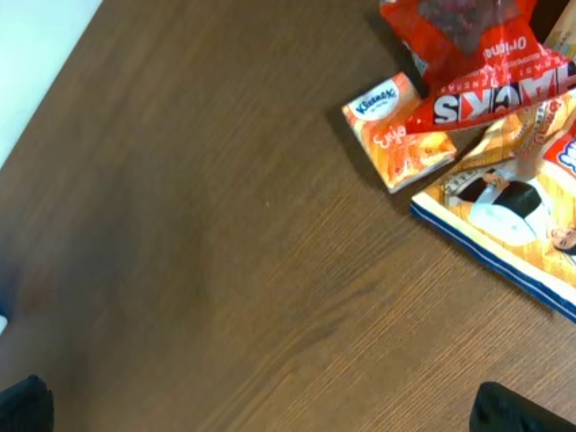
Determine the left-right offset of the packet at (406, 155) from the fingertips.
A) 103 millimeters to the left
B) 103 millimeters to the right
B
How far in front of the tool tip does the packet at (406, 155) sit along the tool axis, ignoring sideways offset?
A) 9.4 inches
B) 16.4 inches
A
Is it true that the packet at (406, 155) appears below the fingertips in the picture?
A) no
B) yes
A
